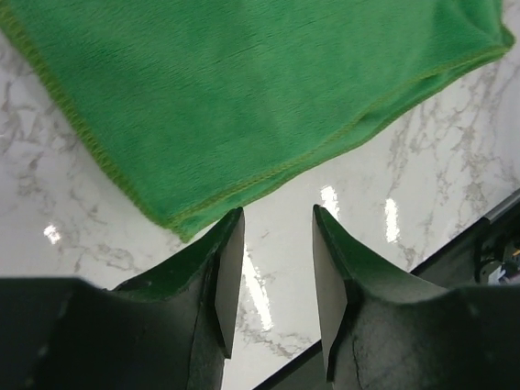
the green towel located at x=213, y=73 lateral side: Left.
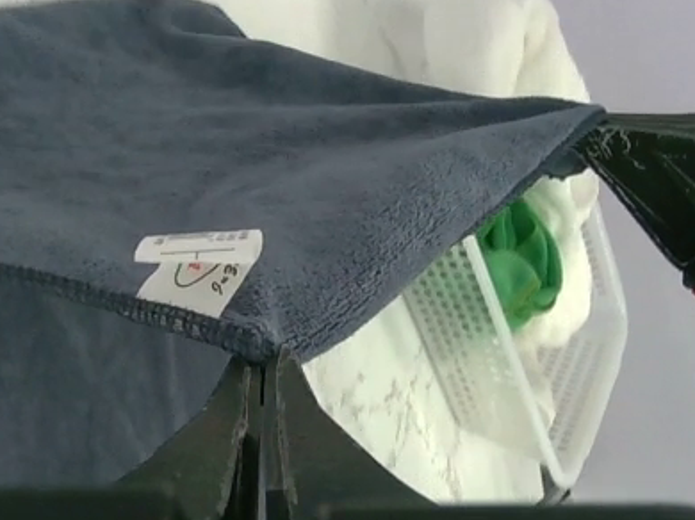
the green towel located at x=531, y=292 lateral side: Right.
